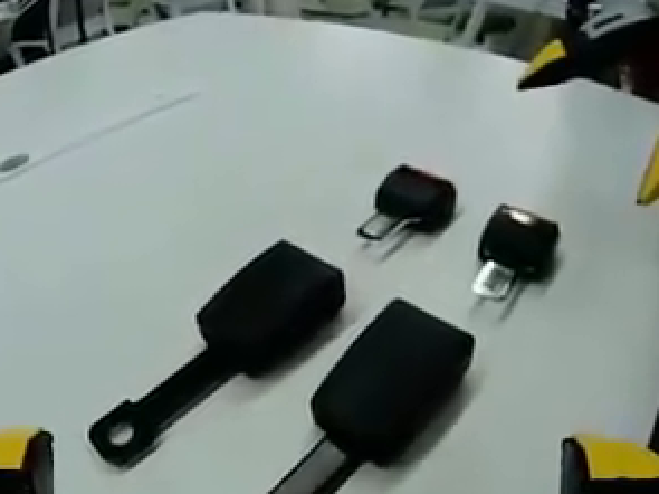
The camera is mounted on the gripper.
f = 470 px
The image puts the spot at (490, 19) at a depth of 214.9 centimetres.
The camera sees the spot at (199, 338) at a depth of 25.8 centimetres.
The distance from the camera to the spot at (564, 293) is 27.9 centimetres.
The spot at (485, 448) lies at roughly 20.3 centimetres from the camera.
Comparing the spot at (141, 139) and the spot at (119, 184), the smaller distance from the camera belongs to the spot at (119, 184).
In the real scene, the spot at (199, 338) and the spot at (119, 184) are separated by 20.3 centimetres, point to point.
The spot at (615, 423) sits 20.3 centimetres from the camera.
